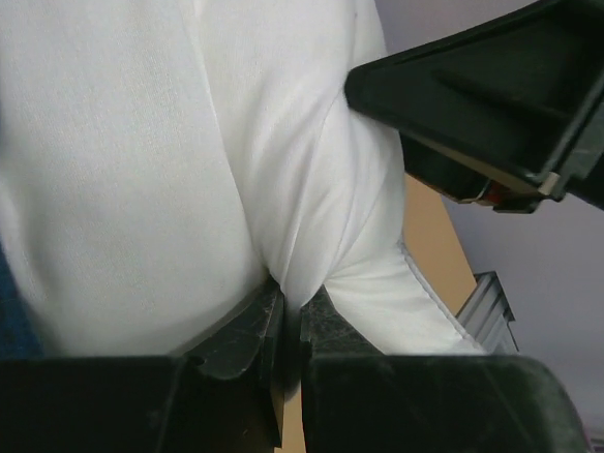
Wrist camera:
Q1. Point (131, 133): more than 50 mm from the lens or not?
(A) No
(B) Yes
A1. (B) Yes

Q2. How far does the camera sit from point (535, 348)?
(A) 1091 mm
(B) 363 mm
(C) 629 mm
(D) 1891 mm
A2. (C) 629 mm

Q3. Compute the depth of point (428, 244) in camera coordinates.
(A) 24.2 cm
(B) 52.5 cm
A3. (B) 52.5 cm

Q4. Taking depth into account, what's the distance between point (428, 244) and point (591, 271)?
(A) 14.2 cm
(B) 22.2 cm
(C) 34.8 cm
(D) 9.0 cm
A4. (B) 22.2 cm

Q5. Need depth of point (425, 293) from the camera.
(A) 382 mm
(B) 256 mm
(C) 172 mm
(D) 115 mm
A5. (C) 172 mm

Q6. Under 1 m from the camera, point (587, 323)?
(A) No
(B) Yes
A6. (B) Yes

